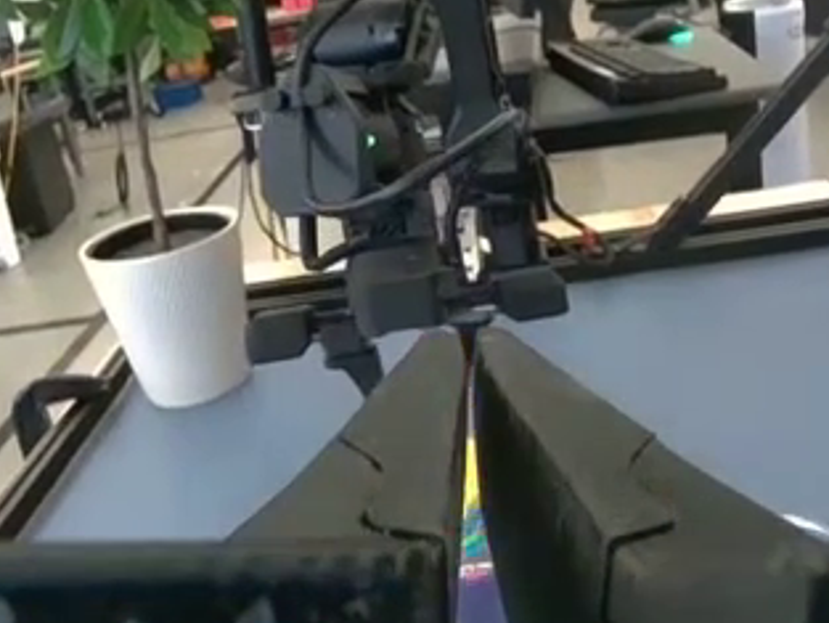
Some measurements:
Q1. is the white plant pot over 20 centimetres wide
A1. No

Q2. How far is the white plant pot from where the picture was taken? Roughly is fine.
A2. 66 centimetres

